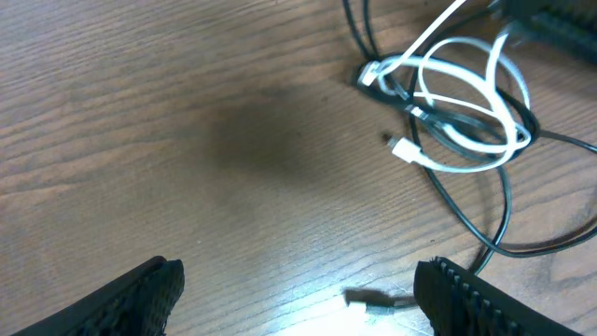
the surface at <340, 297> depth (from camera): 23.1 cm.
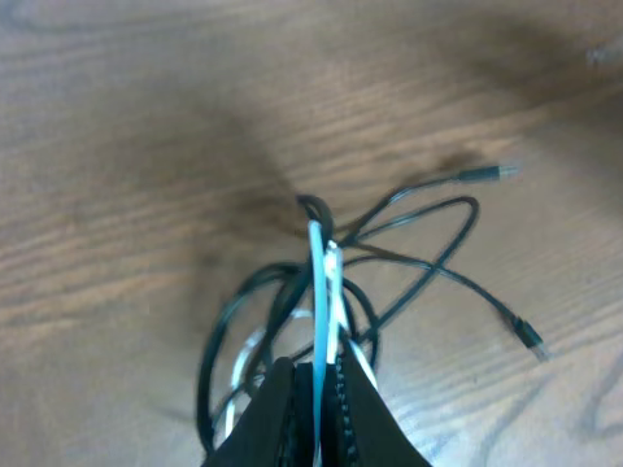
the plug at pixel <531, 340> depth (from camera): 31.9 cm.
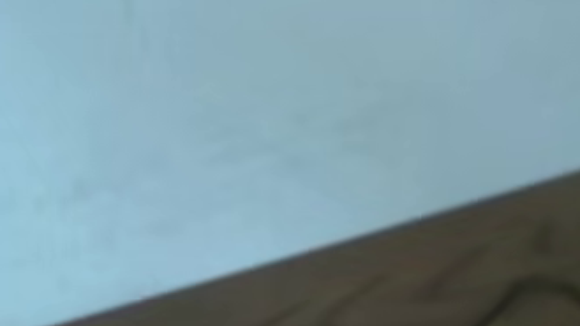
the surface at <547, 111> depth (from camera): 61.7 cm.
